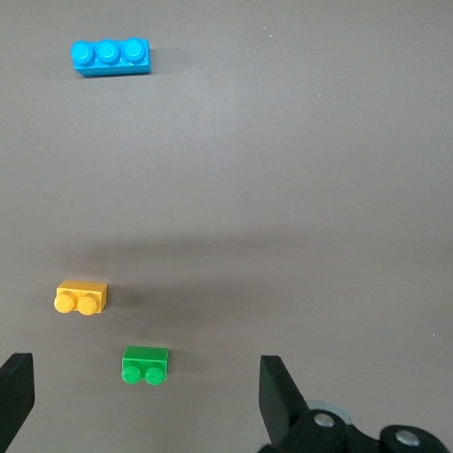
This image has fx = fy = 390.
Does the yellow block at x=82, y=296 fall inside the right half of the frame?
no
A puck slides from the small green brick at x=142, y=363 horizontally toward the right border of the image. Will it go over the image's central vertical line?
yes
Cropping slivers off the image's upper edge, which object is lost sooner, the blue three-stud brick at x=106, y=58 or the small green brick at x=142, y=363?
the blue three-stud brick
